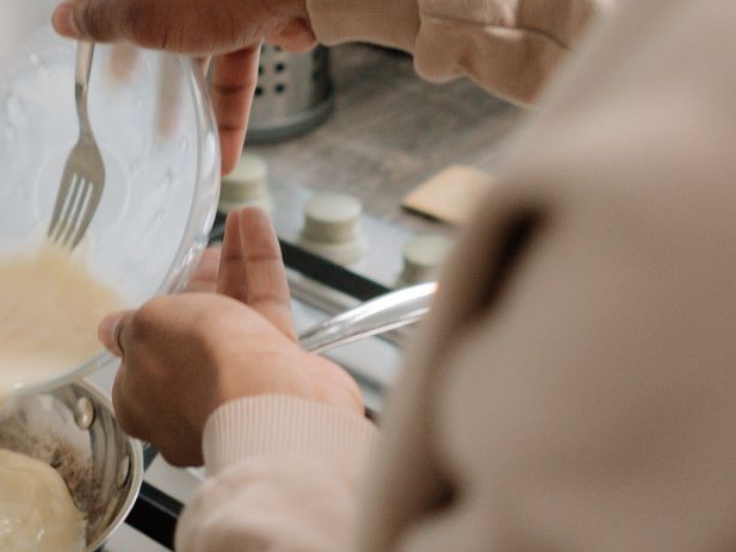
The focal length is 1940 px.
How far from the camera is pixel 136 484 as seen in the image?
3.29 ft

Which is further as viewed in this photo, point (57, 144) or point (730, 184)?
point (57, 144)

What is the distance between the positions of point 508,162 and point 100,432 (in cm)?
68

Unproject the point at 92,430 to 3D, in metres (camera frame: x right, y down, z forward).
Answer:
(-0.15, 0.09, 1.09)

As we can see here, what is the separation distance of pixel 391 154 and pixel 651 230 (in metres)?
1.15

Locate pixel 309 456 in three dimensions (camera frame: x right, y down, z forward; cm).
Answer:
(-2, 6, 67)

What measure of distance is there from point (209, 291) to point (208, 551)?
0.32 metres

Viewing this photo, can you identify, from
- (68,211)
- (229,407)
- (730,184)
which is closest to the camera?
(730,184)

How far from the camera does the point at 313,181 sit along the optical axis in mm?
1505

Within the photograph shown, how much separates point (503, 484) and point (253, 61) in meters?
0.68

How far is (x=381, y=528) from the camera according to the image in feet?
1.60

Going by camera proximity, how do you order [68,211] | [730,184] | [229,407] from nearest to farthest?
[730,184] → [229,407] → [68,211]

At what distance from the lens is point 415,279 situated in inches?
52.9

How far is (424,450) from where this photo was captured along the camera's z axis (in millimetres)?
466

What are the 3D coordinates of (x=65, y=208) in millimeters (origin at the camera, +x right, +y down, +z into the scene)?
(-146, -33, 930)

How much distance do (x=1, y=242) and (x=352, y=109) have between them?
72 cm

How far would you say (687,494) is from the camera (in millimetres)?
423

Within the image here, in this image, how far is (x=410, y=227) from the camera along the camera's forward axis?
1.45 m

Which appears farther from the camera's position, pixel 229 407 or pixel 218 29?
pixel 218 29

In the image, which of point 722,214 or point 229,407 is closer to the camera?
point 722,214

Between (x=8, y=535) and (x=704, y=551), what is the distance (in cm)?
66

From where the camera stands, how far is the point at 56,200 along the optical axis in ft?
3.06

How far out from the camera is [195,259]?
94 cm
